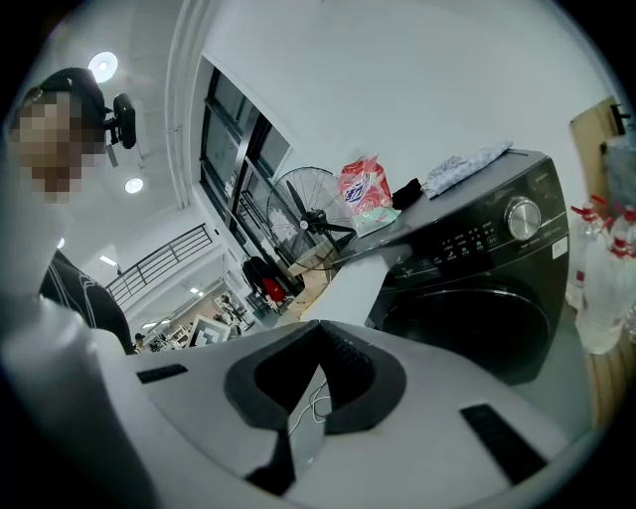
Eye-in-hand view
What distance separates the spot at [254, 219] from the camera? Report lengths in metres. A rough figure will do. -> Around 3.0 m.
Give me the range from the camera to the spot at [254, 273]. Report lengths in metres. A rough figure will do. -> Roughly 3.3 m from the viewpoint.
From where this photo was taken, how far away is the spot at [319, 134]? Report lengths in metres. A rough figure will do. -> Depth: 1.0 m.
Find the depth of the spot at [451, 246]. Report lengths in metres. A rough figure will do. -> The spot at [451, 246] sits about 0.2 m away.
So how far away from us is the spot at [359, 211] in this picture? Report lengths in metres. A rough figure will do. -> Roughly 0.5 m.
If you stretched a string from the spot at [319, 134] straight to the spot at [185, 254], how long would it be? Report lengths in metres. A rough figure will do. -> ~5.8 m
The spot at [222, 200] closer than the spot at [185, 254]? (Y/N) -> Y
